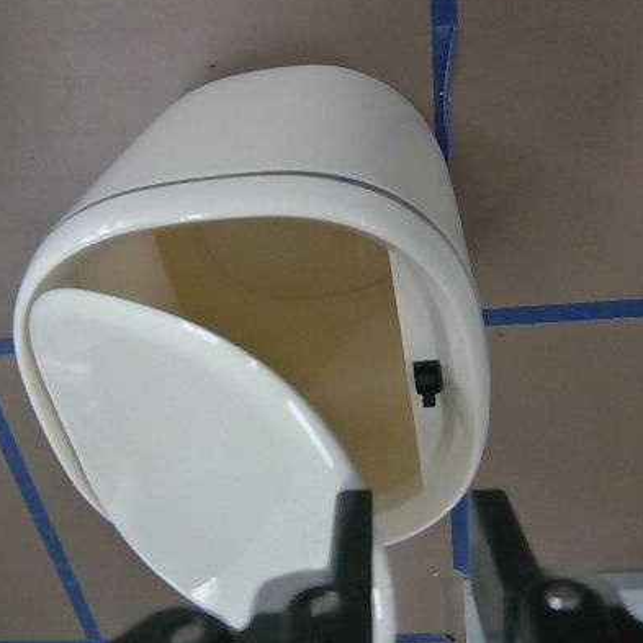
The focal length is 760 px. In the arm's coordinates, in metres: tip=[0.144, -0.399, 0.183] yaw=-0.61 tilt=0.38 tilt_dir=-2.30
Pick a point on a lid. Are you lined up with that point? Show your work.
Lid: at (215, 468)
Where the gripper would land: (418, 395)
Offset right in the picture ≈ -0.058 m
Offset up in the picture ≈ -0.025 m
Picture right, in the arm's axes = (cos(yaw), sin(yaw)) = (cos(-0.61), sin(-0.61)) = (0.820, -0.573)
Picture up, in the arm's axes = (-sin(yaw), cos(yaw)) = (0.573, 0.820)
Move = offset right × picture right + offset up × picture up = -0.058 × (0.820, -0.573) + (-0.025) × (0.573, 0.820) = (-0.062, 0.013) m
New position = tip + move = (0.144, -0.399) + (-0.062, 0.013) = (0.082, -0.386) m
Length of the move = √((-0.062)² + 0.013²) = 0.063 m
Lined up (within 0.02 m)? 0.063 ≥ 0.02, so no
